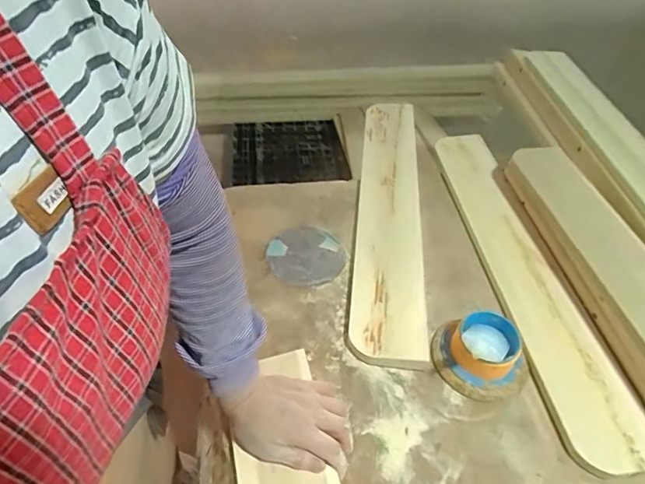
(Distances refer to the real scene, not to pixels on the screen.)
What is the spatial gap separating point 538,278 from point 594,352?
121 millimetres

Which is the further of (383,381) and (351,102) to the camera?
(351,102)

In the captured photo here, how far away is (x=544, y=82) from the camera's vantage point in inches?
36.03

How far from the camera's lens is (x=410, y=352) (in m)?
0.546

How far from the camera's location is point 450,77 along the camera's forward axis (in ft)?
6.363

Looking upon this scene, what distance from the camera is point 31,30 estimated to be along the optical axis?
177mm

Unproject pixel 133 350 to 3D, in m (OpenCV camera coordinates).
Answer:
(-0.098, 0.056, 0.234)

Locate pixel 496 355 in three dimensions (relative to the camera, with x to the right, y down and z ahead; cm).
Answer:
(19.6, 12.9, 50.6)

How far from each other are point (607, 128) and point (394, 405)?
64.5 cm

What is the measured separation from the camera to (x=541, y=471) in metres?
0.479

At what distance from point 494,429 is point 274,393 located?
0.833 ft

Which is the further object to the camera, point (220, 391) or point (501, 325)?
point (501, 325)

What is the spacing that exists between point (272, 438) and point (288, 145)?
1.551m

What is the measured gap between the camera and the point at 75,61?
0.195 metres

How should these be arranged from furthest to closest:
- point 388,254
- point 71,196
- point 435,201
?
point 435,201, point 388,254, point 71,196

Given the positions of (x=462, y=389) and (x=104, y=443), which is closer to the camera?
(x=104, y=443)

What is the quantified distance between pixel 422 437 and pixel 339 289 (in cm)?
22.0

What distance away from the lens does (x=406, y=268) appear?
0.632 metres

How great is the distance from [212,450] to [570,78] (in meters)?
0.875

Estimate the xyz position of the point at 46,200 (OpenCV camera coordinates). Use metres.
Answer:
(-0.113, -0.017, 0.183)

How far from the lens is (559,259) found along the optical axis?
0.641 metres

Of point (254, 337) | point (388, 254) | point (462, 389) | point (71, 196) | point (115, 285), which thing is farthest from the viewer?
point (388, 254)

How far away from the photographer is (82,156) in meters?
0.196
